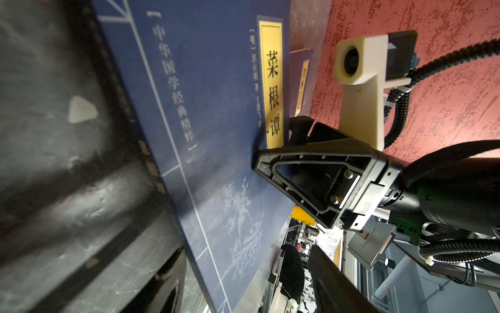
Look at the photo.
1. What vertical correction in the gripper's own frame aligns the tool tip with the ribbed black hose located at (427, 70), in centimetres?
8.2 up
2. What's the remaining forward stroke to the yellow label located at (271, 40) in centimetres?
7.5
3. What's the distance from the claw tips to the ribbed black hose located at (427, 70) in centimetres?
18.7
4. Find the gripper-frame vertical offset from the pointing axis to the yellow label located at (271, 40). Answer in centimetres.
9.9 up
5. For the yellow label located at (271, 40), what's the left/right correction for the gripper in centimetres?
1.7 to the right
